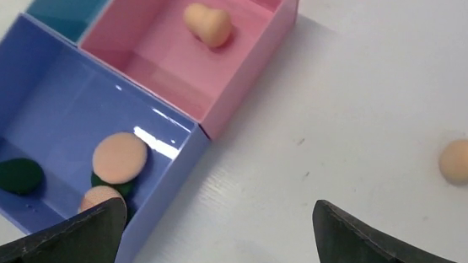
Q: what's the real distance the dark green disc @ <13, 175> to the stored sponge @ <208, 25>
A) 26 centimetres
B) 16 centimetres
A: A
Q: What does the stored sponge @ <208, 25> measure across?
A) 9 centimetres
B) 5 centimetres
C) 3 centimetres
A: B
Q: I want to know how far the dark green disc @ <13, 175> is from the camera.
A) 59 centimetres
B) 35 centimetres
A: B
